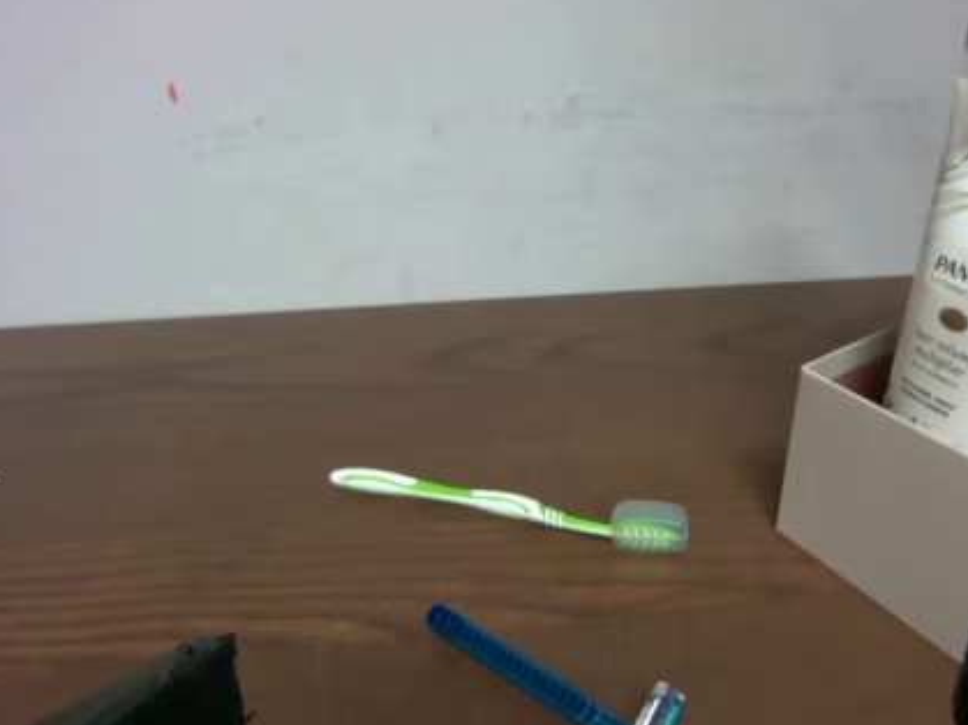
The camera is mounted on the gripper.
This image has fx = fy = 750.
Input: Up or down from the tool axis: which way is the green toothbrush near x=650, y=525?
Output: down
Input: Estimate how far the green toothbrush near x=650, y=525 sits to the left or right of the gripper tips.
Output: right: 3.1 centimeters
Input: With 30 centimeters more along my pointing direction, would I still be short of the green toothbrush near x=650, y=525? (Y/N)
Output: N
